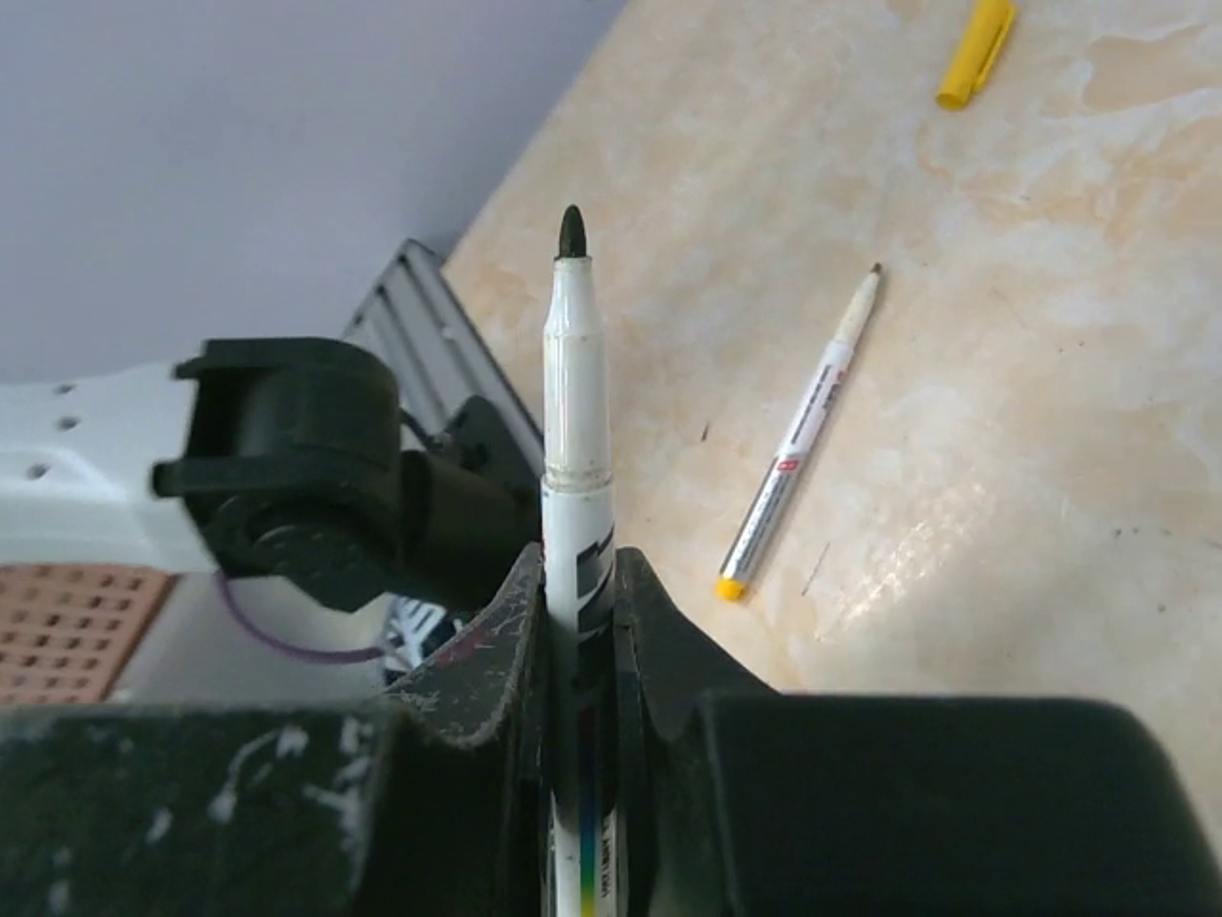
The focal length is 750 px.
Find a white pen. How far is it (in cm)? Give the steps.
Pixel: (774, 495)
Edge pixels: (725, 597), (880, 272)
Size in pixels = √((880 - 725)² + (597 - 272)²) = 360 px
Actual size ≈ 12.9 cm
Distance = focal length · actual size / size in pixels = 750 · 12.9 / 360 = 26.9 cm
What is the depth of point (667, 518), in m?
0.307
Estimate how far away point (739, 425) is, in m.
0.296
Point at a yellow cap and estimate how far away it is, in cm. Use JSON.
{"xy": [965, 77], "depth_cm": 26.6}
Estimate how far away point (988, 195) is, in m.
0.254
